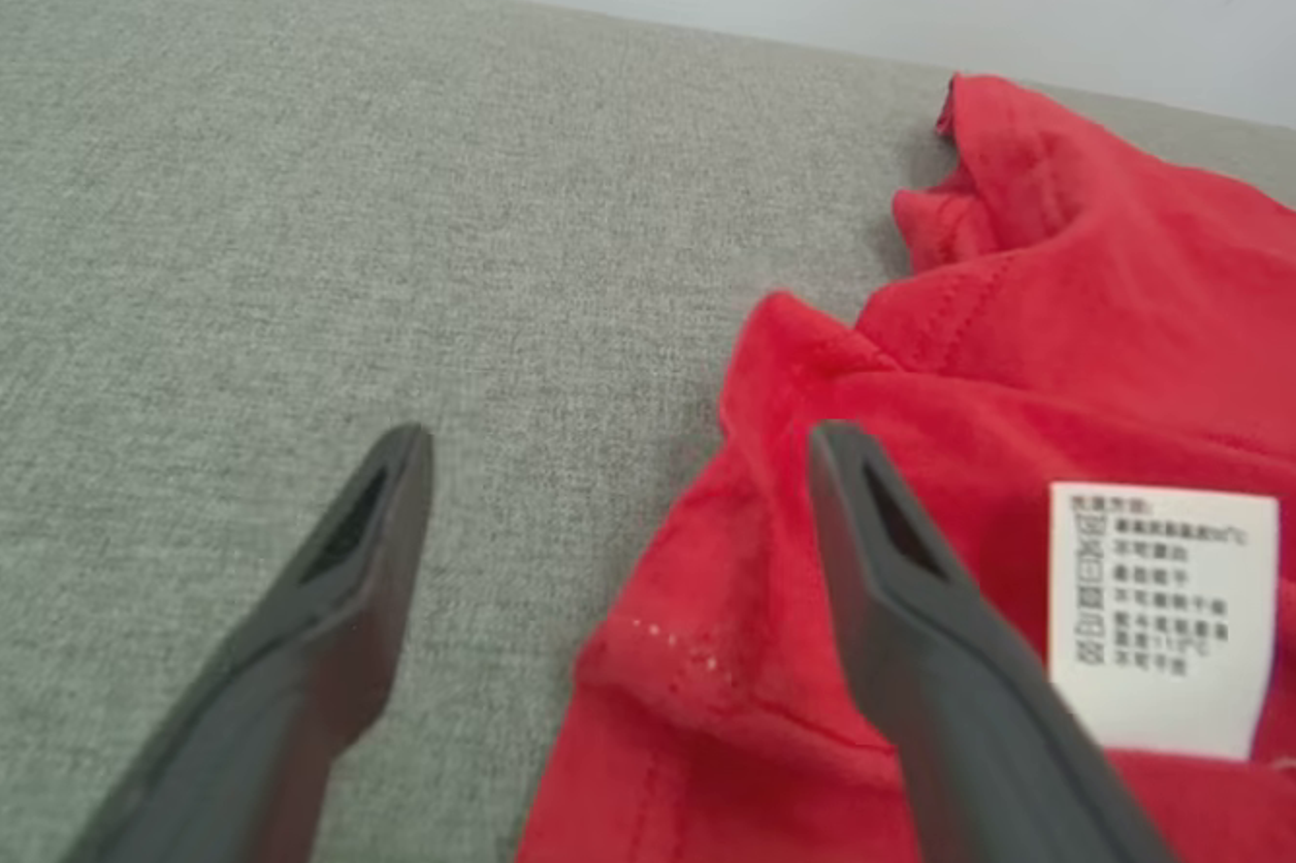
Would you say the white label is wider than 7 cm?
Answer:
No.
